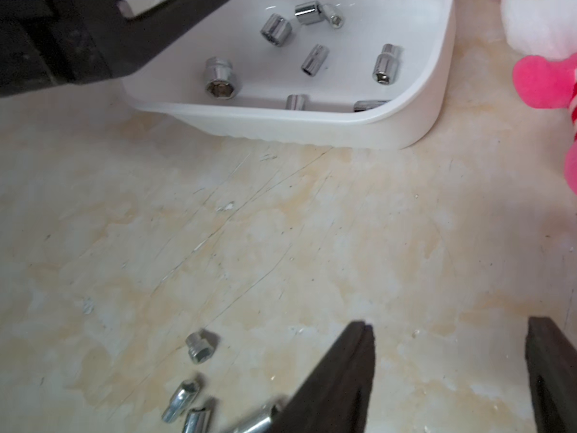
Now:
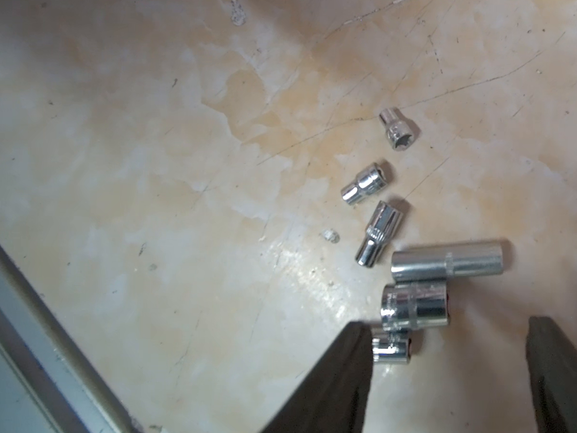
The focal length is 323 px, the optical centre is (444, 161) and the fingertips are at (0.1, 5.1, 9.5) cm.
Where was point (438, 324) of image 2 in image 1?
out of view
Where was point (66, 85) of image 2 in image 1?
out of view
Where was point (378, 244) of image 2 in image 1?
out of view
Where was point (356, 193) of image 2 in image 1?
[173, 411]
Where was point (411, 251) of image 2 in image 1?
out of view
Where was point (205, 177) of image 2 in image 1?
out of view
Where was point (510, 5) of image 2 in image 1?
[268, 219]
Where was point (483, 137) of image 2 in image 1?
[261, 323]
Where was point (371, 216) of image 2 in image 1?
[184, 426]
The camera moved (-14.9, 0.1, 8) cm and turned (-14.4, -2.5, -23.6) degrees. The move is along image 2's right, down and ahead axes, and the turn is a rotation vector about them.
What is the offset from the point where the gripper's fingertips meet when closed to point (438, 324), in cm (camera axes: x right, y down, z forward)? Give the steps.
Match in image 1: out of view, so can't triangulate
Estimated depth: about 12.6 cm
Right of the camera: about -0.2 cm
Down from the camera: about 5.9 cm
From the fingertips = (right, down, depth) - fingertips = (-0.2, 5.9, 12.6) - (0.1, 5.1, 9.5) = (-0.3, 0.8, 3.1) cm
If I closed now, would that point be between the fingertips? no
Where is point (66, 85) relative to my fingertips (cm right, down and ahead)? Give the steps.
Match in image 1: out of view, so can't triangulate
Estimated depth: about 17.5 cm
Right of the camera: about -20.5 cm
Down from the camera: about -3.8 cm
From the fingertips = (right, down, depth) - fingertips = (-20.5, -3.8, 17.5) - (0.1, 5.1, 9.5) = (-20.6, -8.9, 8.0) cm
If I closed now, would that point be between the fingertips? no
